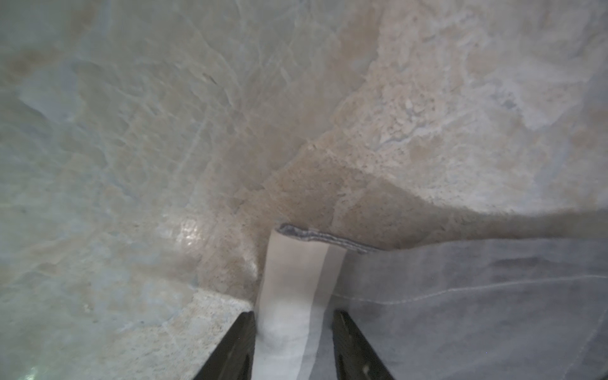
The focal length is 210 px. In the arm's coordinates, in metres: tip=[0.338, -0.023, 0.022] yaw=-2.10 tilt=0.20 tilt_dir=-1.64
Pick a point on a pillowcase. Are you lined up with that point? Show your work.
Pillowcase: pixel (461, 312)
Spot straight below the gripper: (298, 313)
Offset right in the picture ≈ 0.078 m
Offset up in the picture ≈ -0.007 m
Picture right, in the arm's axes = (cos(yaw), sin(yaw)) = (cos(-2.10), sin(-2.10)) = (-0.505, -0.863)
Picture up, in the arm's axes = (-sin(yaw), cos(yaw)) = (0.863, -0.505)
Move = offset right × picture right + offset up × picture up = 0.078 × (-0.505, -0.863) + (-0.007) × (0.863, -0.505) = (-0.045, -0.064) m
New position = tip + move = (0.338, -0.023) + (-0.045, -0.064) = (0.293, -0.087) m
Distance to move = √((-0.045)² + (-0.064)²) = 0.078 m
Lined up (within 0.02 m)? 0.078 ≥ 0.02, so no
